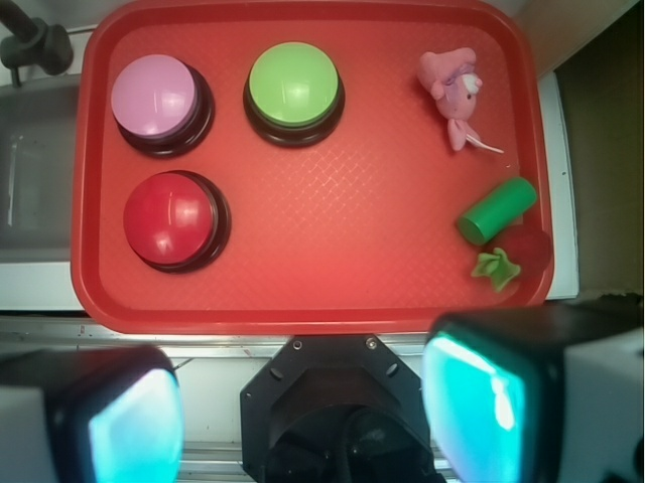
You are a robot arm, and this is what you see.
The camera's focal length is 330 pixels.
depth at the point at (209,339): 11.1in
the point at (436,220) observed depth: 11.4in
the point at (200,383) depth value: 11.0in
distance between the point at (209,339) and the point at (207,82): 9.0in
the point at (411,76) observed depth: 11.6in
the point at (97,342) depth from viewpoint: 11.1in
